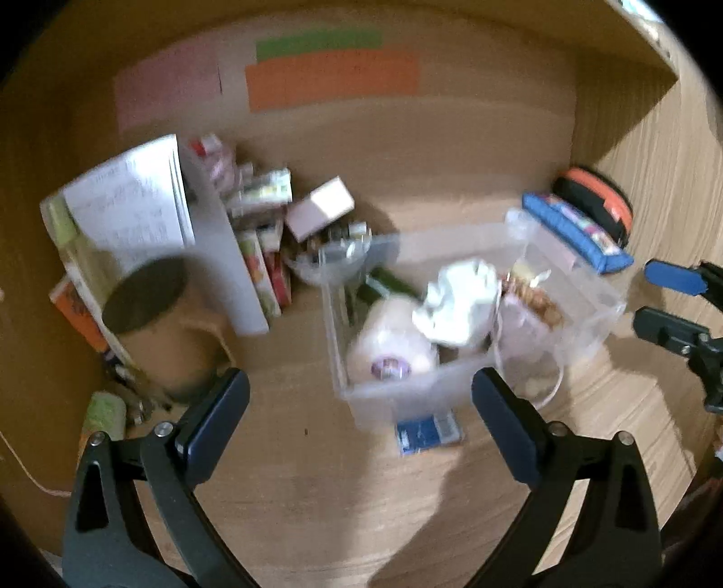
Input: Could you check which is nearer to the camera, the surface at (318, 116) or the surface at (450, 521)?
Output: surface at (450, 521)
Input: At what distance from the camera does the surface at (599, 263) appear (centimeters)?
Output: 26.4
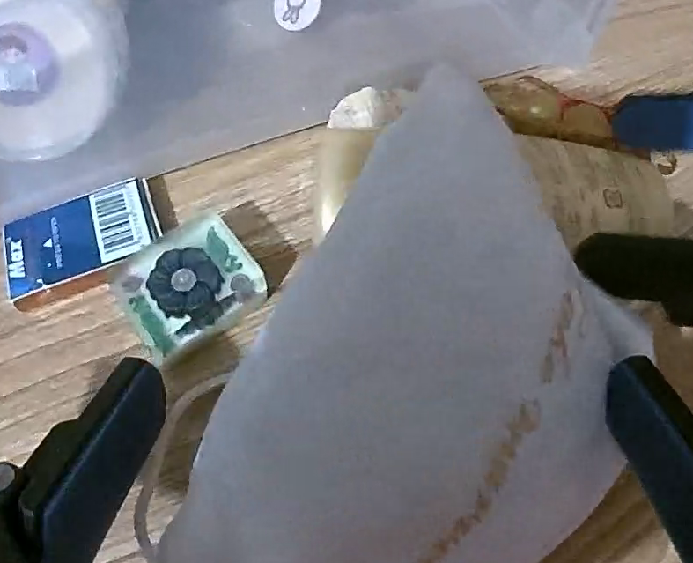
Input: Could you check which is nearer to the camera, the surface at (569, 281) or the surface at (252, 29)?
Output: surface at (569, 281)
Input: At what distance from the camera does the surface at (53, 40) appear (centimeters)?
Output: 9.8
